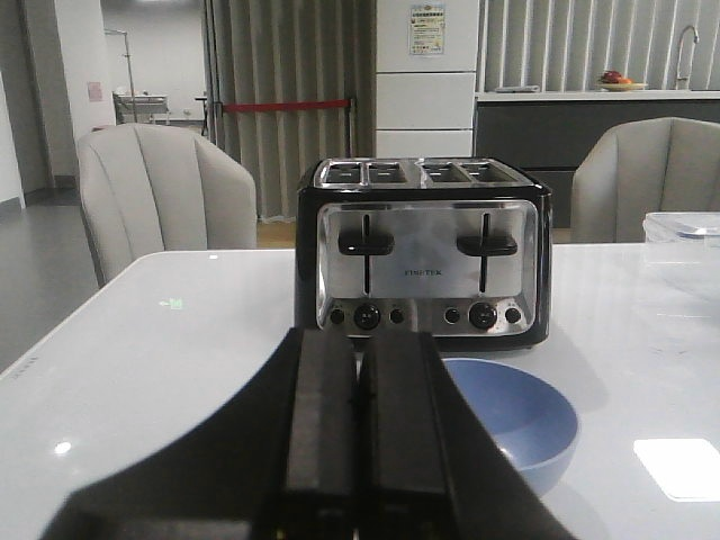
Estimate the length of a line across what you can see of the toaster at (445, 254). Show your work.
Actual span ≈ 24.7 cm
Edges: (296, 254), (550, 254)
Span in pixels = 550 - 296 = 254 px
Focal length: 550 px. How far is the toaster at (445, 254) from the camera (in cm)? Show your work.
Depth = focal length × actual span / span in pixels = 550 × 24.7 / 254 = 53.5 cm
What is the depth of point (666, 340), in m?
0.596
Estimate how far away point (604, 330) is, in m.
0.622
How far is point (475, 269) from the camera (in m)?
0.539
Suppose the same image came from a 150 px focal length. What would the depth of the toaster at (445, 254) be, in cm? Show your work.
Depth = focal length × actual span / span in pixels = 150 × 24.7 / 254 = 14.6 cm
